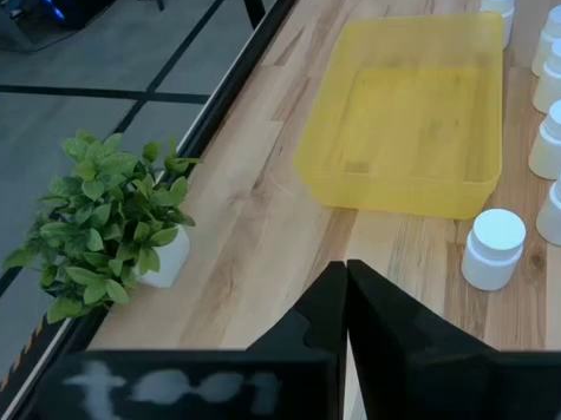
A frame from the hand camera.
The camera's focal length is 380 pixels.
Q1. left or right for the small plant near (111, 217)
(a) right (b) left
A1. b

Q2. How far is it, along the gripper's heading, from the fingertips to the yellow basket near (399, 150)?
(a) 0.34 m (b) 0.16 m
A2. a

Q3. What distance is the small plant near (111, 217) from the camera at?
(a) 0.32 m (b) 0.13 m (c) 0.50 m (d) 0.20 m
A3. a

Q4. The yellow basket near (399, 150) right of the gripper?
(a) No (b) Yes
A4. b

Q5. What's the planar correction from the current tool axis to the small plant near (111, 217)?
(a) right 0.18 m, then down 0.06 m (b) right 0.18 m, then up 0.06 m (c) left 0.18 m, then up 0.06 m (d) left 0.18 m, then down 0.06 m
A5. d

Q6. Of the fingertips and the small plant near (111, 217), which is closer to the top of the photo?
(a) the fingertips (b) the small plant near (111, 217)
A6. b

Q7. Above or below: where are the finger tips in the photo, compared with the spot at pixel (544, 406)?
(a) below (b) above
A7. b

